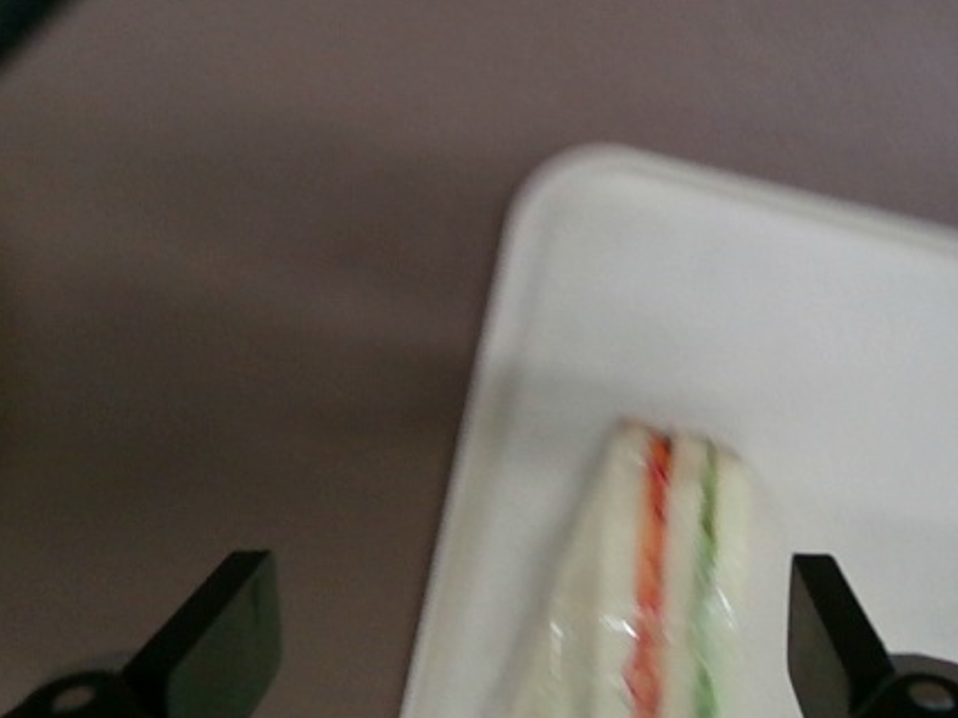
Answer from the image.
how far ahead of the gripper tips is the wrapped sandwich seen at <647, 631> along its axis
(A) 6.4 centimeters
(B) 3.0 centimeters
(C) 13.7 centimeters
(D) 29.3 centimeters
C
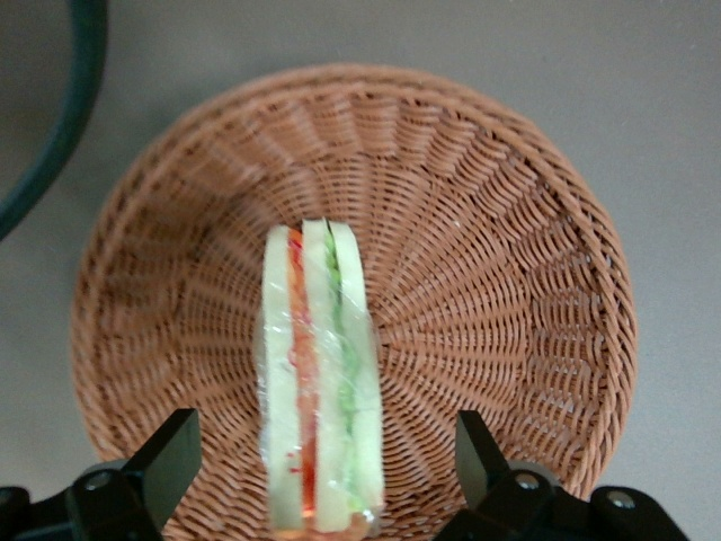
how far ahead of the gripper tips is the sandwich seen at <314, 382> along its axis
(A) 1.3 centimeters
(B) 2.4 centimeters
B
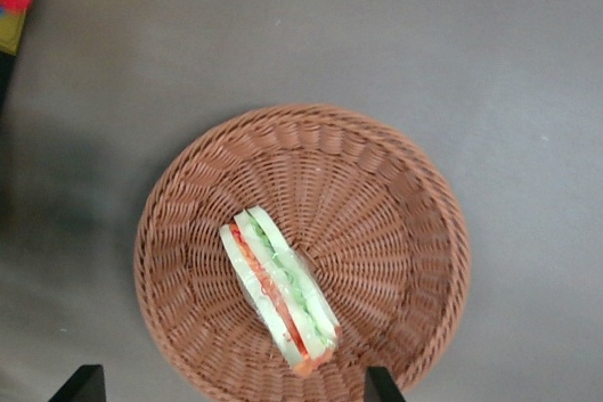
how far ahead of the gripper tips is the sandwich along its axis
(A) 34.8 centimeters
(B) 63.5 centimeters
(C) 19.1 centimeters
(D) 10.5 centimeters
C
